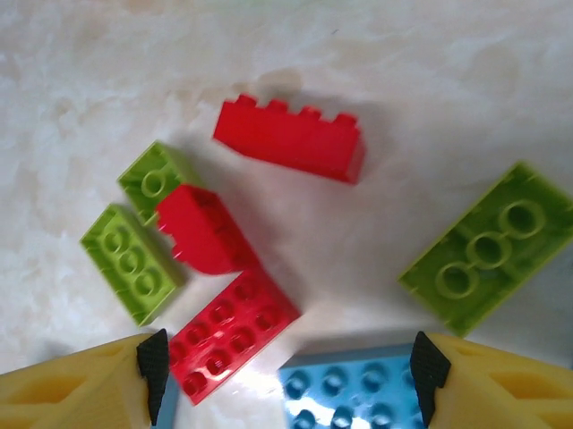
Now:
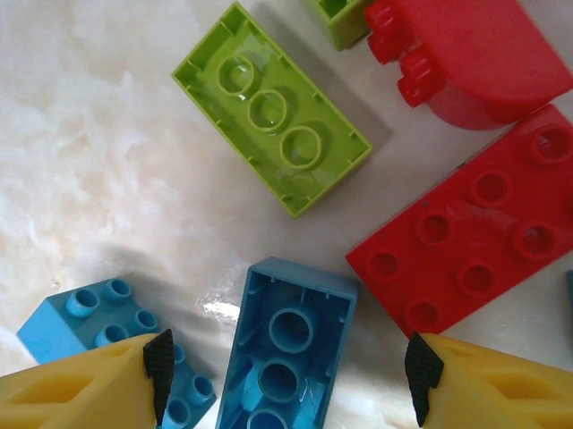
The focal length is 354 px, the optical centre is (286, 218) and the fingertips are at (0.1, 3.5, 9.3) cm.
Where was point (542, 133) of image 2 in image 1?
[234, 288]
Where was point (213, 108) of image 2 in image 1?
[102, 260]
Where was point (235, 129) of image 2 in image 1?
[113, 273]
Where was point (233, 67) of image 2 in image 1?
[112, 236]
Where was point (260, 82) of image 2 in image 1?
[126, 245]
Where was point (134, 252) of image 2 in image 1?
[63, 345]
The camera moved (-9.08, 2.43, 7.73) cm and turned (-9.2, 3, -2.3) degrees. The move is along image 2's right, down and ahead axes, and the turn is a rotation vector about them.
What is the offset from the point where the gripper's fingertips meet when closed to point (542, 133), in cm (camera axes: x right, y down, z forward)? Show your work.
Same point in image 1: (234, 288)
Lens distortion: small
Corrected for the turn = (234, 288) rotated by (9.2, -3, 2.3) degrees = (214, 228)
Disparity in x = 214 - 542 = -328 px
Pixels from centre = 214 - 286 = -72 px
Depth = (focal length · move right - pixels from centre · move ahead) / disparity = (354 · (-9.08) - (-72) · 7.73) / (-328) = (-3214.32 - (-556.56)) / (-328) = -2657.76 / (-328) = 8.1 cm
Right of the camera = (x - centre x) · depth / focal length = (542 - 286) · 8.1 / 354 = 5.9 cm
Down from the camera = (y - centre y) · depth / focal length = (133 - 218) · 8.1 / 354 = -1.9 cm
Offset = (right, down, depth) - fingertips = (5.9, -1.9, 8.1) - (0.1, 3.5, 9.3) = (5.8, -5.4, -1.2) cm
Is that point where the fingertips would close? no
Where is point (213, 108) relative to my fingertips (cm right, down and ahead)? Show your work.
Same point in image 1: (102, 260)
Lens distortion: small
Corrected for the turn = (102, 260) rotated by (9.2, -3, 2.3) degrees = (78, 195)
Disparity in x = 78 - 213 = -135 px
Pixels from centre = 78 - 286 = -208 px
Depth = (focal length · move right - pixels from centre · move ahead) / disparity = (354 · (-9.08) - (-208) · 7.73) / (-135) = (-3214.32 - (-1607.84)) / (-135) = -1606.48 / (-135) = 11.9 cm
Right of the camera = (x - centre x) · depth / focal length = (213 - 286) · 11.9 / 354 = -2.5 cm
Down from the camera = (y - centre y) · depth / focal length = (108 - 218) · 11.9 / 354 = -3.7 cm
Offset = (right, down, depth) - fingertips = (-2.5, -3.7, 11.9) - (0.1, 3.5, 9.3) = (-2.6, -7.2, 2.6) cm
Is that point where the fingertips would close? no
